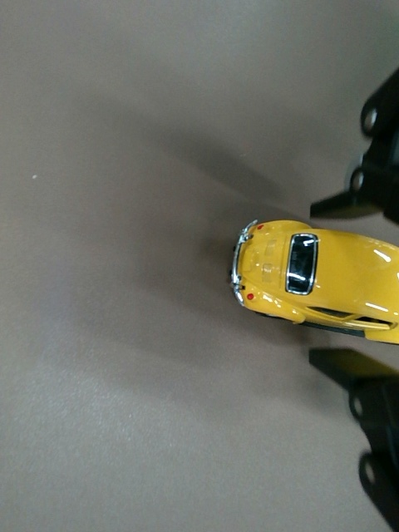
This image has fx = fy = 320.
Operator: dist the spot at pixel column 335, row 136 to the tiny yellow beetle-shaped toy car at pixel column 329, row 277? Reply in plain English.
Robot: Straight line: 0.098 metres.
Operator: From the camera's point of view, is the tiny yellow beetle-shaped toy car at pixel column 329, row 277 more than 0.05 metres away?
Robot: yes
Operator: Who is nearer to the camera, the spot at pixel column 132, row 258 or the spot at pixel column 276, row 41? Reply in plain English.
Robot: The spot at pixel column 132, row 258, by the look of it.
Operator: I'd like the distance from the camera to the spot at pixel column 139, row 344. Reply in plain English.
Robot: The depth is 0.139 metres.
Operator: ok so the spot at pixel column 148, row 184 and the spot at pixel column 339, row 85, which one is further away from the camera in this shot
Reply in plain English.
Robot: The more distant is the spot at pixel column 339, row 85.
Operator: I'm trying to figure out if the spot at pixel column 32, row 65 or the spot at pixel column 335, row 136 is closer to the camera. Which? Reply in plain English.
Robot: The spot at pixel column 32, row 65, I think.
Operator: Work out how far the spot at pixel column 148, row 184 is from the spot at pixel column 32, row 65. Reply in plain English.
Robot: Just about 0.078 metres.
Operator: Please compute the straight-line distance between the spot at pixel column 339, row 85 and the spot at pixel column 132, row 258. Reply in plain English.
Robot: Close to 0.163 metres.
